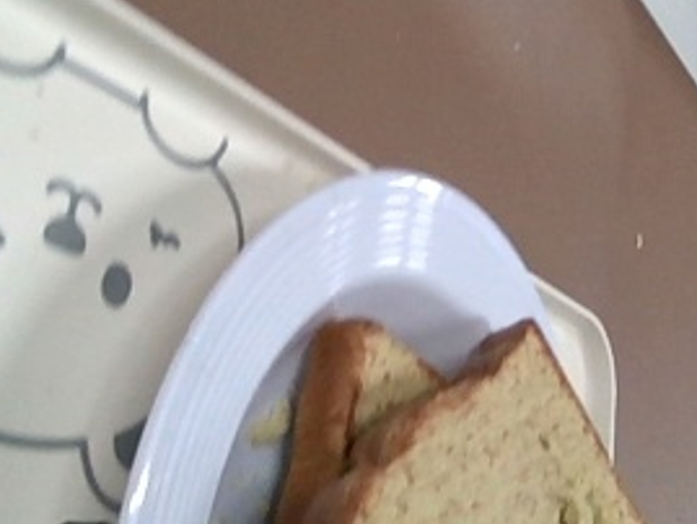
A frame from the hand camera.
Pick the nearer of the spot at pixel (646, 325) and the plate at pixel (299, 299).

the plate at pixel (299, 299)

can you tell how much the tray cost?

no, i can't tell the tray's price from a photo.

Work out how far the spot at pixel (159, 403) is from the camera's viewpoint. [inches]

The camera is 8.5 in from the spot at pixel (159, 403).

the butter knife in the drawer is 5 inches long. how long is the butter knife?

the butter knife is 5 inches long.

How much is the distance from the plate at pixel (299, 299) to the spot at pixel (257, 99) (inches)?

About 2.3 in.

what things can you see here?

there's a plate with slices of bread on it, a tray with a cartoon face, and a brown tabletop.

Can you tell if the spot at pixel (343, 343) is more than 5.7 in away from the camera? True or false?

True.

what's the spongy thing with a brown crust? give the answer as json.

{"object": "sliced bread"}

